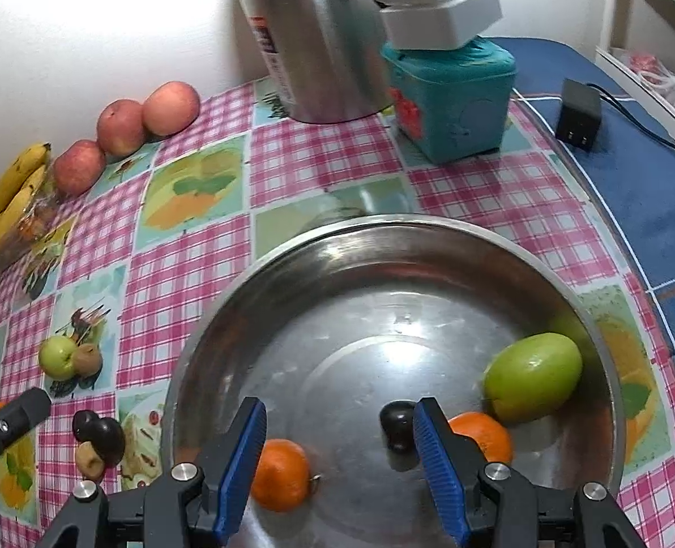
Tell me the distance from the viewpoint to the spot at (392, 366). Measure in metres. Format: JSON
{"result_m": 0.184}
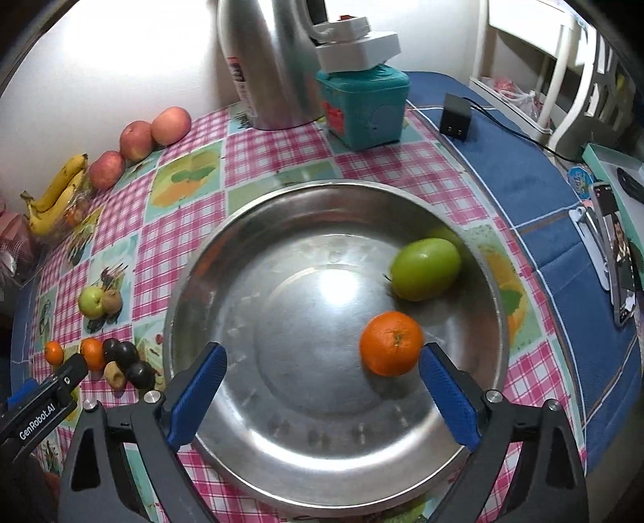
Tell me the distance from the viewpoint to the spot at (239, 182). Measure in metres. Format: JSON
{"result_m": 0.247}
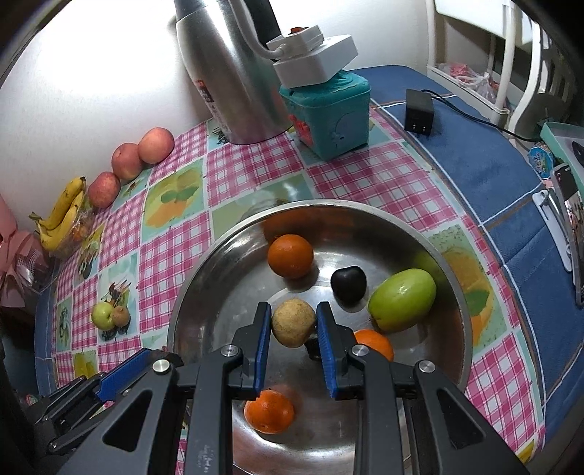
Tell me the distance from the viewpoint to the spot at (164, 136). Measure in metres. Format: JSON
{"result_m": 0.322}
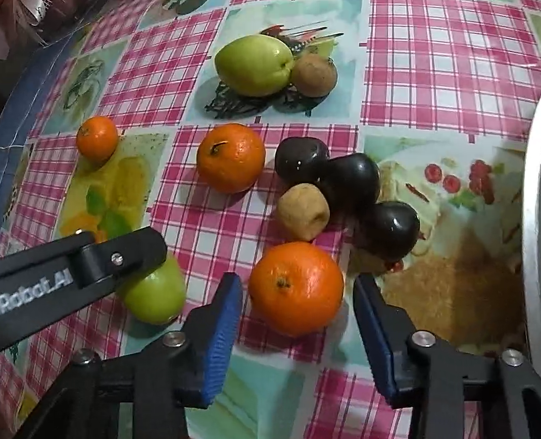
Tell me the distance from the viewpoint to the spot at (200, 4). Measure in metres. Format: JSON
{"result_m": 0.242}
